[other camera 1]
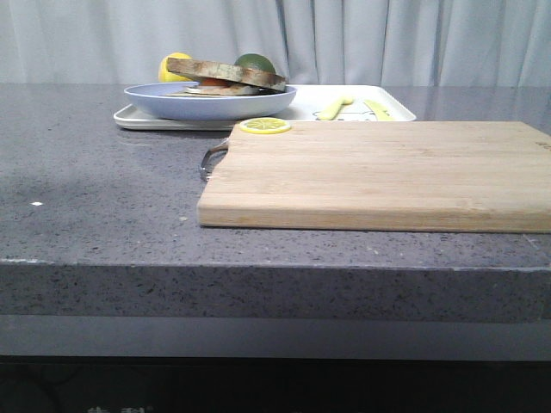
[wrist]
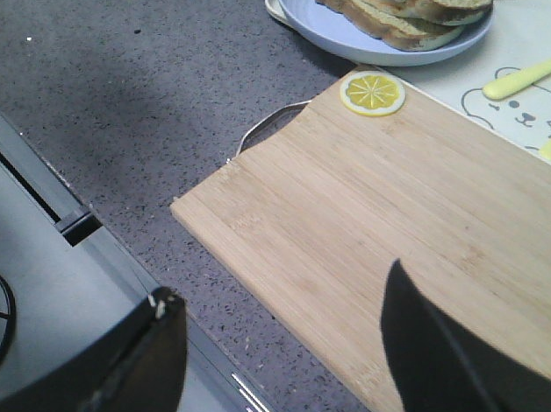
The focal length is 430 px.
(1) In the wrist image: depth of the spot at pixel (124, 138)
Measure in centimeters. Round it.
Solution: 39 cm.
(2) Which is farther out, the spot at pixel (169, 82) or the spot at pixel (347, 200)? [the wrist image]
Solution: The spot at pixel (169, 82).
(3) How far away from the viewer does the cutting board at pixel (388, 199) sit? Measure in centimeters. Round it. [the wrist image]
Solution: 33 cm.
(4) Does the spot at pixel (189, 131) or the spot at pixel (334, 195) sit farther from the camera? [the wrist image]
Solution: The spot at pixel (189, 131).
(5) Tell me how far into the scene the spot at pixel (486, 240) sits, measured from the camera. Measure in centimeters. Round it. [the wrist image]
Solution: 31 cm.
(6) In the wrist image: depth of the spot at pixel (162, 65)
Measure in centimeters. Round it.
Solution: 45 cm.
